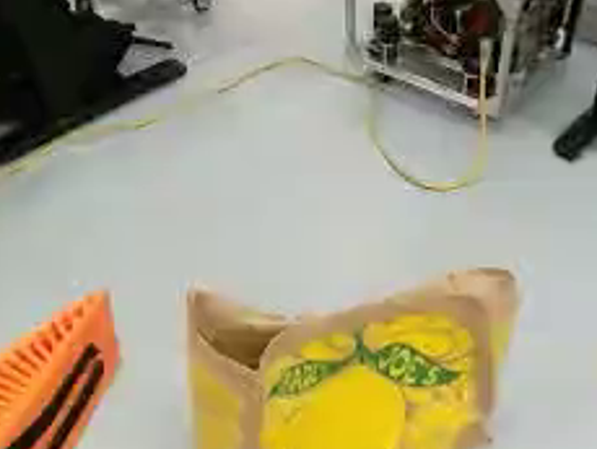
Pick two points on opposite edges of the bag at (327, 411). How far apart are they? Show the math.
Physical size ≈ 44.7 cm
Endpoints: (192, 422), (492, 399)
Size in the image = √((492 − 192)² + (422 − 399)²) = 301 px
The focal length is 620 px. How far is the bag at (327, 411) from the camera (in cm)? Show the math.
Distance = focal length × physical size / size in the image = 620 × 44.7 / 301 = 92.1 cm
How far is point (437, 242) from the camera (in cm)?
137.1
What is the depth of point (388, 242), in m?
1.370
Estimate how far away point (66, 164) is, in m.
1.567
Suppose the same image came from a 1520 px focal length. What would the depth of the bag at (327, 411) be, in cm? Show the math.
Distance = focal length × physical size / size in the image = 1520 × 44.7 / 301 = 225.7 cm
